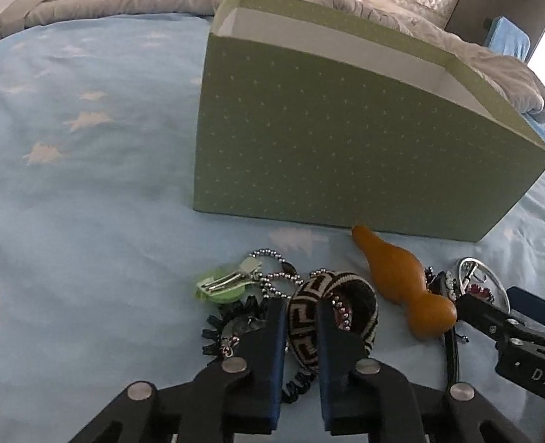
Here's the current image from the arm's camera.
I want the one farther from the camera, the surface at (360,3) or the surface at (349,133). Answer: the surface at (360,3)
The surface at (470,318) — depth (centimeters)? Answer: 15.5 cm
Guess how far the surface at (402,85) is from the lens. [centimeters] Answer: 12.1 cm
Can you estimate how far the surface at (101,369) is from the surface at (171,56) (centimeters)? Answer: 36.5 cm
